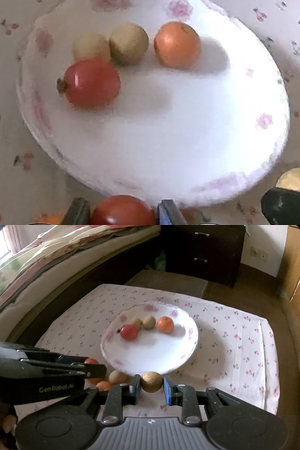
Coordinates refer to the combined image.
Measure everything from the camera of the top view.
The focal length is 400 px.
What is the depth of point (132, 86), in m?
0.279
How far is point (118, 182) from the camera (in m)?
0.223
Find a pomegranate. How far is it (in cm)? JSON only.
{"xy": [91, 84], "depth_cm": 24.3}
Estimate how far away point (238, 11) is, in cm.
36.1
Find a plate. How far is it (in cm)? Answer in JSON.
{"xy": [256, 162], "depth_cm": 23.6}
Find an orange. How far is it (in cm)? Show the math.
Pixel: (178, 44)
Endpoints: (153, 45), (201, 45)
Apparent size = 201 − 153 = 48 px
Physical size ≈ 3.5 cm
Depth = focal length × physical size ÷ apparent size = 400 × 3.5 ÷ 48 = 29.2 cm
